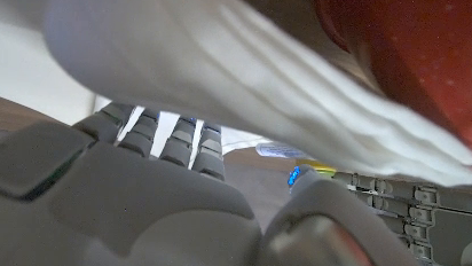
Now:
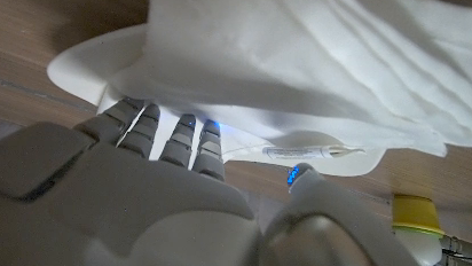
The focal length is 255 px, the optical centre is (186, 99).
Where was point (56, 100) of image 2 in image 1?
out of view
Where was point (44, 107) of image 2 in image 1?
out of view
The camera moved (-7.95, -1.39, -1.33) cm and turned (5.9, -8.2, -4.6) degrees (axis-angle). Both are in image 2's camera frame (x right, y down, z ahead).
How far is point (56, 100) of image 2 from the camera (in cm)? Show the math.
Same point in image 1: out of view, so can't triangulate
Estimated depth: about 30.4 cm
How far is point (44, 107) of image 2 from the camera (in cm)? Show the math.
Same point in image 1: out of view, so can't triangulate
Estimated depth: about 34.3 cm
